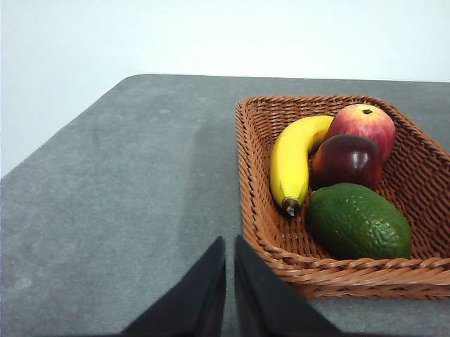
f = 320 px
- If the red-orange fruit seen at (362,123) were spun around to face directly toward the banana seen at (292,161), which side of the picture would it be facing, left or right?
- Left.
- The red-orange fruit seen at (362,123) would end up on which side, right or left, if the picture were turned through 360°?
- Right.
